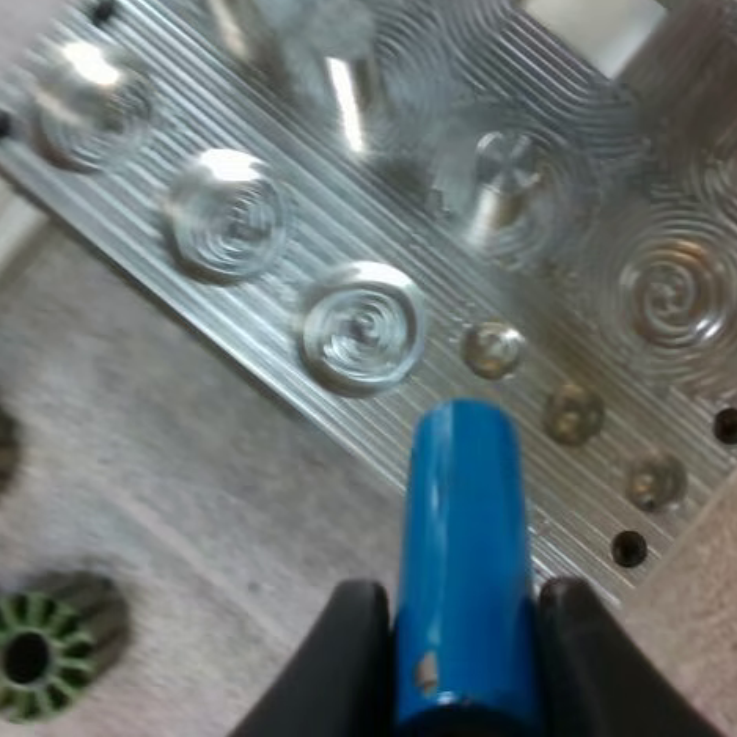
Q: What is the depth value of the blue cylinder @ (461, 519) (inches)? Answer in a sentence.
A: The z-distance from the camera to the blue cylinder @ (461, 519) is 4.5 in.
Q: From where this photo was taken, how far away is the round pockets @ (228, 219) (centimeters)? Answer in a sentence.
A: Looking through the camera, the round pockets @ (228, 219) is about 28.5 cm away.
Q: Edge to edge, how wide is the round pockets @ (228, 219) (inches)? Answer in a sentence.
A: The round pockets @ (228, 219) is roughly 1.4 in across.
